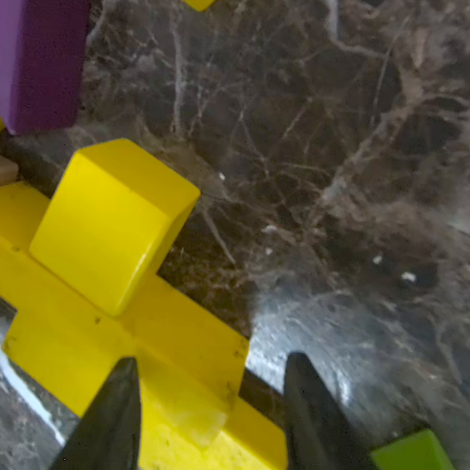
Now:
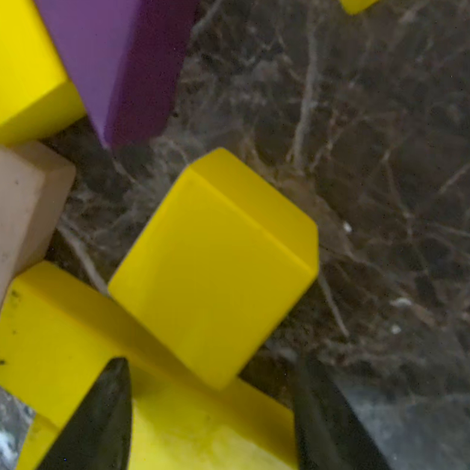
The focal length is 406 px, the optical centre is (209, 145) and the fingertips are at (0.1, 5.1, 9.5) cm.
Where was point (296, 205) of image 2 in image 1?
[174, 166]
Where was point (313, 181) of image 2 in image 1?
[192, 144]
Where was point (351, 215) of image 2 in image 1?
[223, 166]
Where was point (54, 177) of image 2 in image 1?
out of view
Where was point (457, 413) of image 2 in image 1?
[323, 310]
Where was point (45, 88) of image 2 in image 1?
out of view
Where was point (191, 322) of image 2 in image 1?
[91, 270]
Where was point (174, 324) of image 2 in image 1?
[79, 273]
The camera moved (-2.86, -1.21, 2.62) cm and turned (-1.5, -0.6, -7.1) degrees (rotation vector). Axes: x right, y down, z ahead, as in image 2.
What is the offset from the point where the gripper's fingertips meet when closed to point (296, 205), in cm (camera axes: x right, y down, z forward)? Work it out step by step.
In image 1: (174, 166)
Lens distortion: small
Without the rotation = (174, 166) rotated by (1.5, 0.6, 7.1) degrees = (177, 151)
Disparity in x = 177 - 296 = -119 px
Pixels from centre = 177 - 209 = -32 px
Depth = (focal length × move right - pixels from centre × move ahead) / disparity = (406 × (-2.86) - (-32) × 2.62) / (-119) = (-1161.16 - (-83.84)) / (-119) = -1077.32 / (-119) = 9.1 cm
Right of the camera = (x - centre x) × depth / focal length = (296 - 209) × 9.1 / 406 = 1.9 cm
Down from the camera = (y - centre y) × depth / focal length = (205 - 145) × 9.1 / 406 = 1.3 cm
Offset = (right, down, depth) - fingertips = (1.9, 1.3, 9.1) - (0.1, 5.1, 9.5) = (1.8, -3.8, -0.4) cm
If I closed now, would that point be between the fingertips? no
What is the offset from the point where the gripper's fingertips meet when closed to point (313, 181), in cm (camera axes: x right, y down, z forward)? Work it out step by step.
In image 1: (192, 144)
Lens distortion: small
Without the rotation = (192, 144) rotated by (1.5, 0.6, 7.1) degrees = (197, 132)
Disparity in x = 197 - 313 = -116 px
Pixels from centre = 197 - 209 = -12 px
Depth = (focal length × move right - pixels from centre × move ahead) / disparity = (406 × (-2.86) - (-12) × 2.62) / (-116) = (-1161.16 - (-31.44)) / (-116) = -1129.72 / (-116) = 9.7 cm
Right of the camera = (x - centre x) × depth / focal length = (313 - 209) × 9.7 / 406 = 2.5 cm
Down from the camera = (y - centre y) × depth / focal length = (181 - 145) × 9.7 / 406 = 0.9 cm
Offset = (right, down, depth) - fingertips = (2.5, 0.9, 9.7) - (0.1, 5.1, 9.5) = (2.4, -4.2, 0.2) cm
If I closed now, would that point be between the fingertips? no
